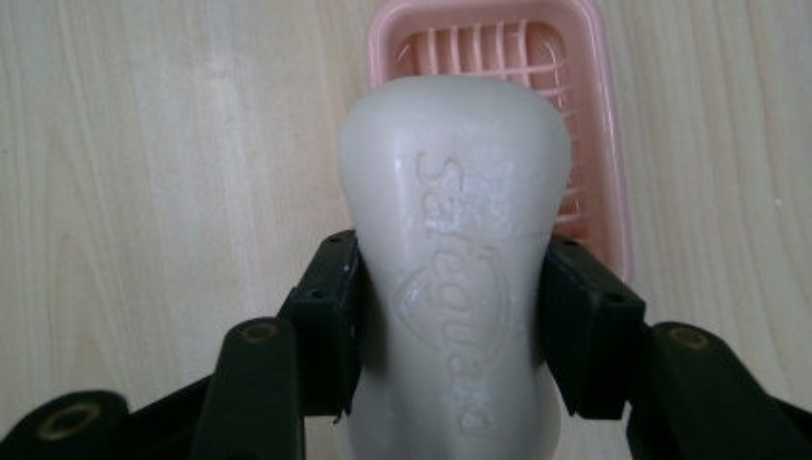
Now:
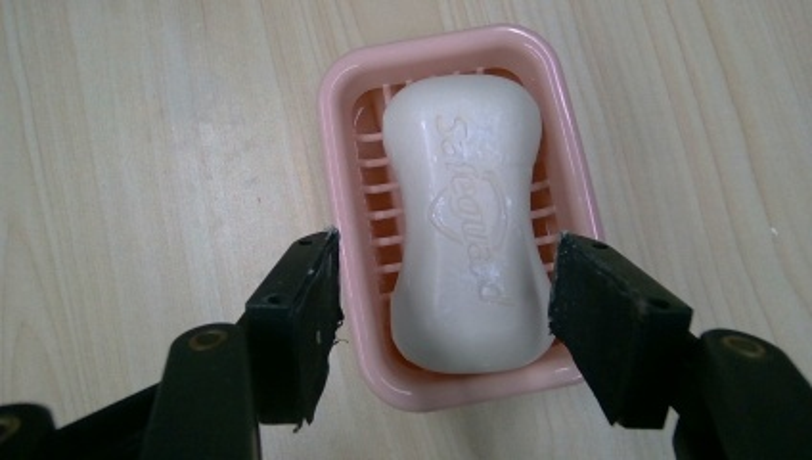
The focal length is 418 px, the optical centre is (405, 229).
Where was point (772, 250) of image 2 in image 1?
[774, 220]
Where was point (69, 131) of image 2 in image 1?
[109, 50]
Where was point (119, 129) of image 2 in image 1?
[159, 52]
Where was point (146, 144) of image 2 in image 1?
[186, 70]
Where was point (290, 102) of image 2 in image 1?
[330, 39]
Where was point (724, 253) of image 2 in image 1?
[729, 220]
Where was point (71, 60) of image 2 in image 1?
out of view
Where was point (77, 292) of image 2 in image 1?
[117, 209]
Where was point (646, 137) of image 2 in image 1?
[671, 103]
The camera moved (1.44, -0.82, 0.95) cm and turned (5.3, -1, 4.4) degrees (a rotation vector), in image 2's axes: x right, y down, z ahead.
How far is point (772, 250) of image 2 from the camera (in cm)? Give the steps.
In image 1: (774, 220)
Lens distortion: small
Corrected for the turn = (774, 220) rotated by (-5.3, 1, -4.4) degrees = (787, 230)
Parallax in y = 230 - 250 = -20 px
Pixels from centre = 230 - 229 = 1 px
Depth = (focal length * move down - pixels from centre * move ahead) / parallax = (418 * (-0.82) - 1 * 0.95) / (-20) = (-342.76 - 0.95) / (-20) = -343.71 / (-20) = 17.2 cm
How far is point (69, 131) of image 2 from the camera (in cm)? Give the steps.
In image 1: (109, 50)
Lens distortion: small
Corrected for the turn = (109, 50) rotated by (-5.3, 1, -4.4) degrees = (118, 118)
Parallax in x = 118 - 69 = 49 px
Pixels from centre = 118 - 405 = -287 px
Depth = (focal length * move right - pixels from centre * move ahead) / parallax = (418 * 1.44 - (-287) * 0.95) / 49 = (601.92 - (-272.65)) / 49 = 874.57 / 49 = 17.8 cm
